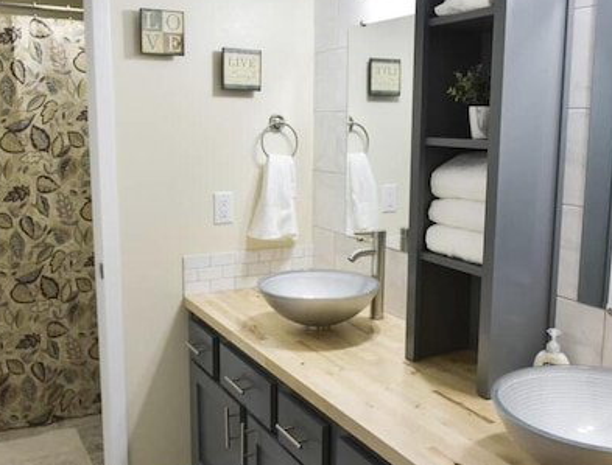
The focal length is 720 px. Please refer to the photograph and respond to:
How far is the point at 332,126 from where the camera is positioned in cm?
274

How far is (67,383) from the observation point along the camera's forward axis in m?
3.64

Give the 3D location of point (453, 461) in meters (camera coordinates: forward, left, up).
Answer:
(1.39, -0.29, -0.45)

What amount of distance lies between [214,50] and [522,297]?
1529 mm

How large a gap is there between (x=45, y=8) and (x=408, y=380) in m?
2.75

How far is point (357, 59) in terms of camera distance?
2.58 meters

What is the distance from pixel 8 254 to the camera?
3.46 meters

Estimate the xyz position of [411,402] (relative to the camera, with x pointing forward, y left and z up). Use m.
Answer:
(1.69, -0.25, -0.40)

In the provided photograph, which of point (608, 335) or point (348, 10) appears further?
point (348, 10)

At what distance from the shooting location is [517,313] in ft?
5.64

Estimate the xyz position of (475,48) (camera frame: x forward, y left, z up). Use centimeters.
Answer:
(196, -45, 49)

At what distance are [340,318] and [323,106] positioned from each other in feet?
3.16

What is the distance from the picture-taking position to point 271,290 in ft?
7.94

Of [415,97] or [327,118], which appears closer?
[415,97]

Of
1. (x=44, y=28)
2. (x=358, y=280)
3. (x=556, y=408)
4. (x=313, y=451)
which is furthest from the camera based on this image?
(x=44, y=28)

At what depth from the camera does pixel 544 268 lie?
1.75 meters

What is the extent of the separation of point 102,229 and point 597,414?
1784 millimetres

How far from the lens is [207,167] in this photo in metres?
2.73

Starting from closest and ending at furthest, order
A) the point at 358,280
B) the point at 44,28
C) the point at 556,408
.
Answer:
the point at 556,408, the point at 358,280, the point at 44,28

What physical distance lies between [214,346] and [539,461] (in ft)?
4.75

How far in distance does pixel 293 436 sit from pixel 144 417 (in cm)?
107

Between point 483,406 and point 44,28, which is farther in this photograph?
point 44,28

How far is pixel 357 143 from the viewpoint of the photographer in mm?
2592
